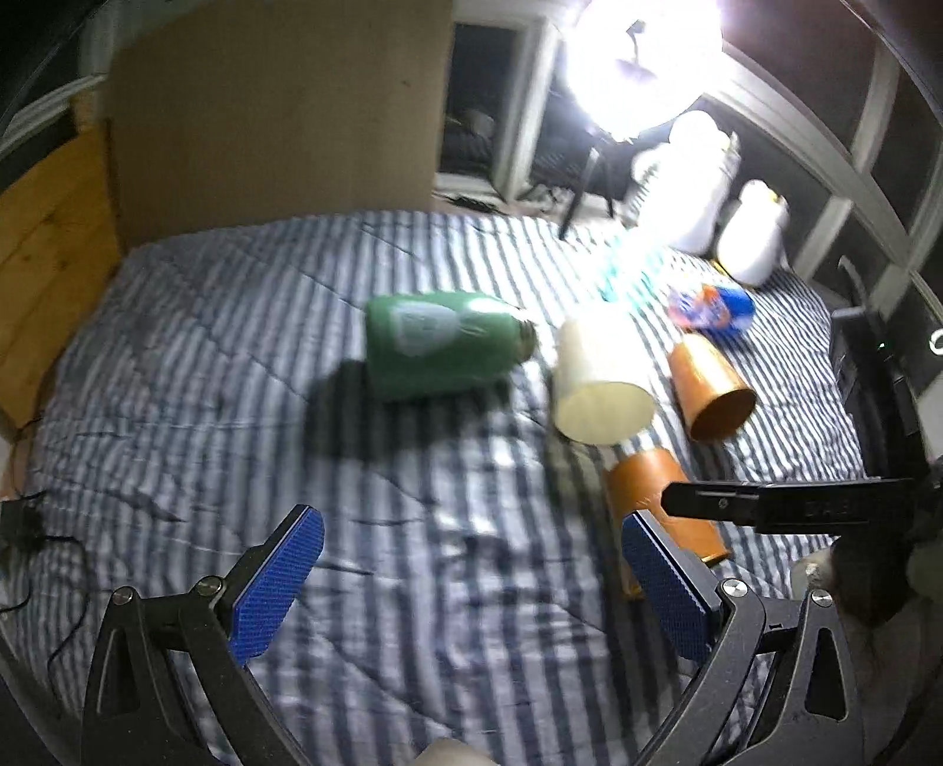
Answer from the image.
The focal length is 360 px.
What would you say the width of the green flask is? Round it.
=> 7 centimeters.
Give the depth of the white cup relative to the camera. Round it.
=> 25 centimeters.
What depth does the camera see the green flask at? Round it.
=> 24 centimeters.
